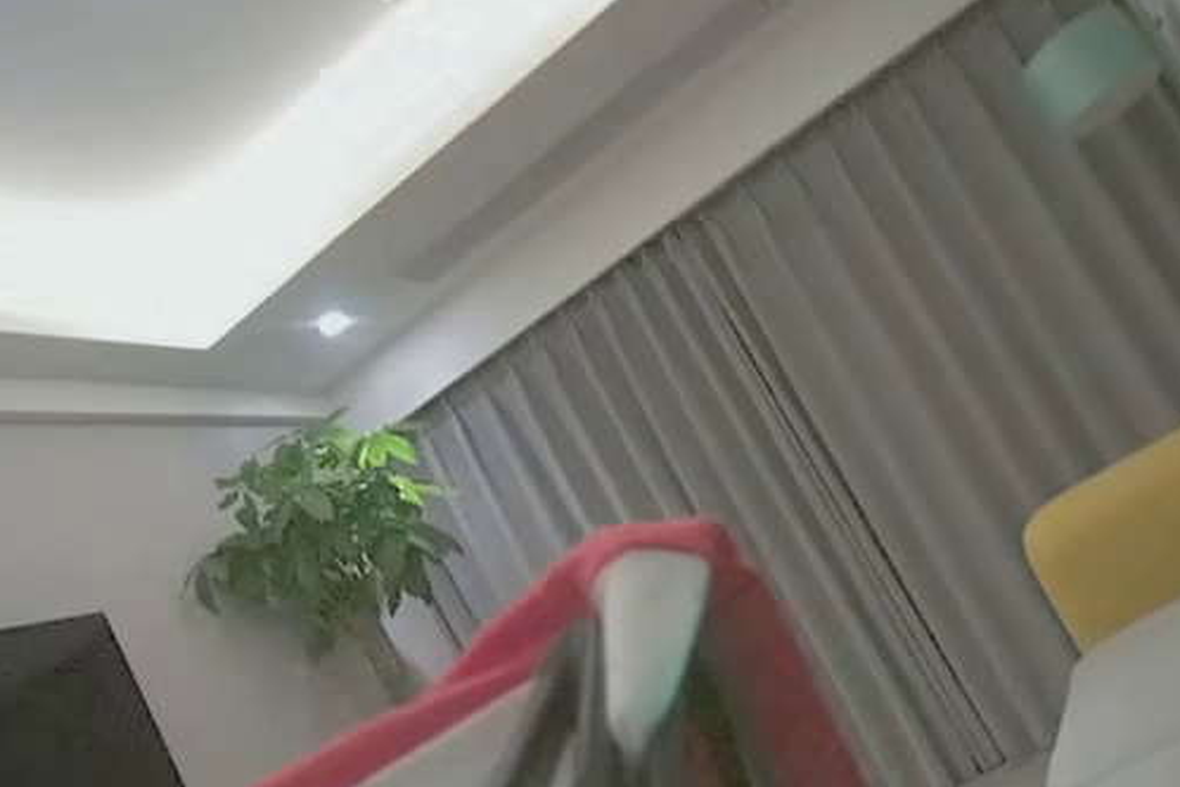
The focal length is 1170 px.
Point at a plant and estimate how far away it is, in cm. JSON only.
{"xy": [332, 546], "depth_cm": 354.3}
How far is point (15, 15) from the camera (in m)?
2.47
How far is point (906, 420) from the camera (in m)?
3.68
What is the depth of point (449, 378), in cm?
428.5
